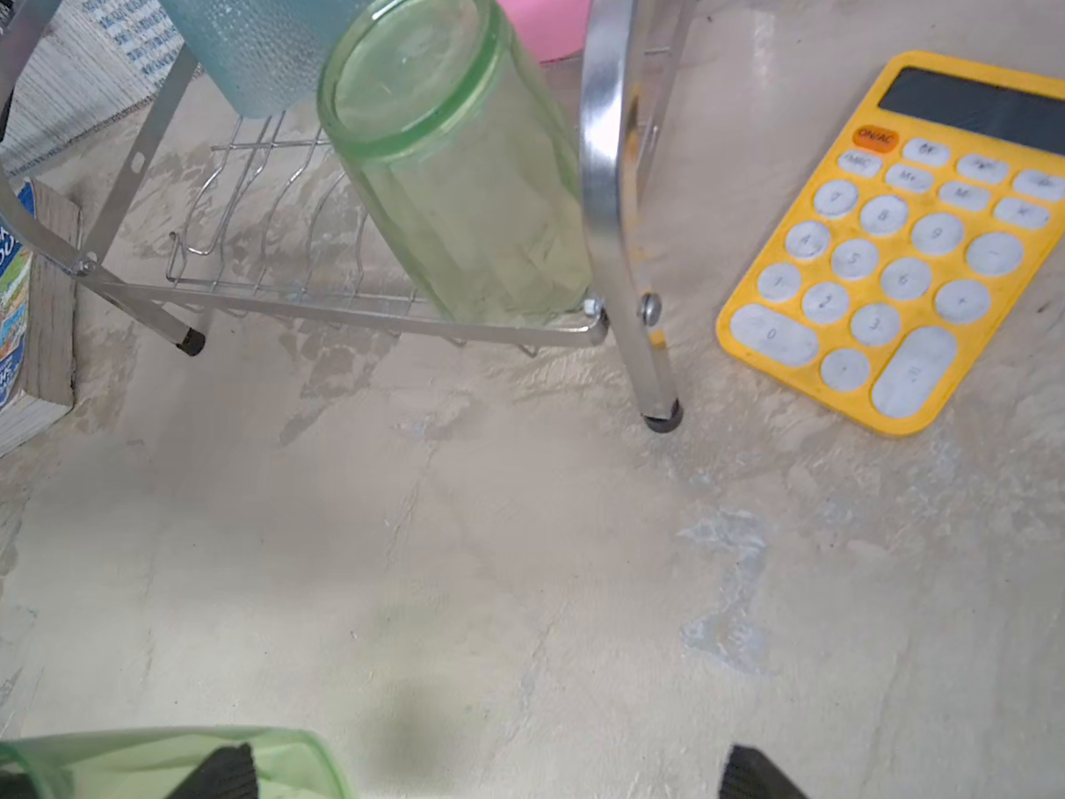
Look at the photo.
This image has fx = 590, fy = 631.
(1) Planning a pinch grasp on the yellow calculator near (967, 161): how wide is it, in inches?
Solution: I'd say 3.5 inches.
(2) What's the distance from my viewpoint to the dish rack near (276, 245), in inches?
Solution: Maybe 15.7 inches.
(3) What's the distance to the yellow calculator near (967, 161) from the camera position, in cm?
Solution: 22.6 centimetres from the camera.
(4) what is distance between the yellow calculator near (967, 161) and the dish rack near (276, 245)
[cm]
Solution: Straight line: 36.8 centimetres.
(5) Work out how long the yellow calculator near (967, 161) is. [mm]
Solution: 142 millimetres.
